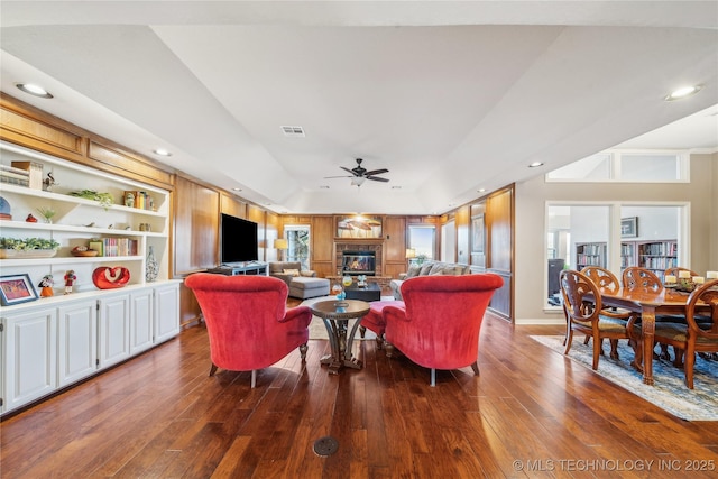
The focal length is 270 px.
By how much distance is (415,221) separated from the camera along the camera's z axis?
9.41 m

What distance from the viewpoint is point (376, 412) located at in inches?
85.9

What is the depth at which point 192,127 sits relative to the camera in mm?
3143

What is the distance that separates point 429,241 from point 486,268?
3777 mm

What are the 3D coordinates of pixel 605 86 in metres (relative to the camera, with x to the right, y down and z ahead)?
(1.97, -1.22, 2.17)

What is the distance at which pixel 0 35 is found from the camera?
5.35ft

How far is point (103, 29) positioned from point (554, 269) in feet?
25.1

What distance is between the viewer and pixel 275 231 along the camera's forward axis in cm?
921

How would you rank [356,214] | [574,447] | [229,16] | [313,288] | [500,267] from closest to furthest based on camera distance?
[229,16] < [574,447] < [500,267] < [313,288] < [356,214]

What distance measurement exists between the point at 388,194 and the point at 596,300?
19.4ft

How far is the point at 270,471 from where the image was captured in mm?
1602

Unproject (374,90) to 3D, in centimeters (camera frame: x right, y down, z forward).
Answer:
(15, -148, 270)

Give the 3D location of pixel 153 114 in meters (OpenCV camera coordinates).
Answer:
(-2.03, -1.23, 2.68)

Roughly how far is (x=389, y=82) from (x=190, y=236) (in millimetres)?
4041

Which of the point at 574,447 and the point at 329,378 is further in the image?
the point at 329,378

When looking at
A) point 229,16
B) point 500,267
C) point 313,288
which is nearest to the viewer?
point 229,16

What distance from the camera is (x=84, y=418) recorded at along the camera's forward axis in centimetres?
208

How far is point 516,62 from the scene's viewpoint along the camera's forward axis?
2.21 metres

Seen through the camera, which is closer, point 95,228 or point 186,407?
point 186,407

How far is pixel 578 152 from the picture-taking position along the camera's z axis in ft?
10.9

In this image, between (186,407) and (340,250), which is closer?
(186,407)

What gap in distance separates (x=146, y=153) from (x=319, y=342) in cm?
333

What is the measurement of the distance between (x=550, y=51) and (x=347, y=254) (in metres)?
7.83
